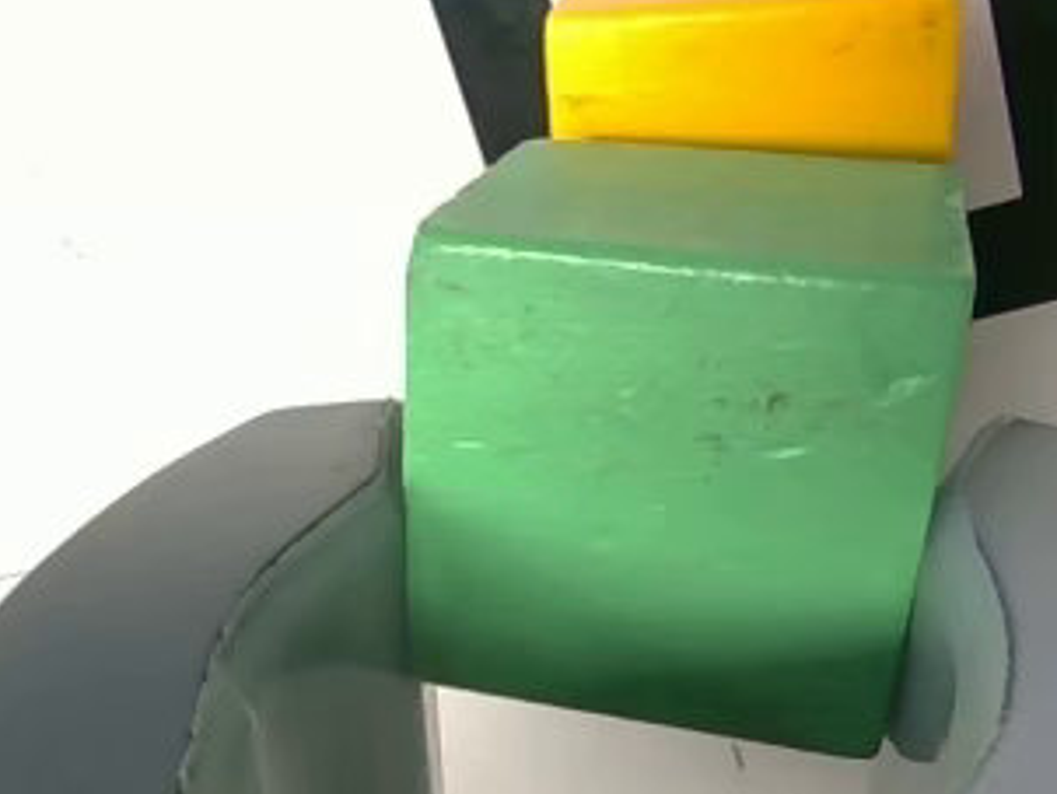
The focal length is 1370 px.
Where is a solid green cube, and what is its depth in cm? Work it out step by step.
Pixel: (680, 351)
Edge pixels: (406, 379), (941, 468)
Apparent span = √((941 - 406)² + (468 - 379)²) = 542 px
Physical span ≈ 3.8 cm
Distance from the camera = focal length × physical span / apparent span = 1370 × 3.8 / 542 = 9.6 cm
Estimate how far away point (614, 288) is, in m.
0.09
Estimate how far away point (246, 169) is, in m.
0.24
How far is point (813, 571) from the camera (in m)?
0.10
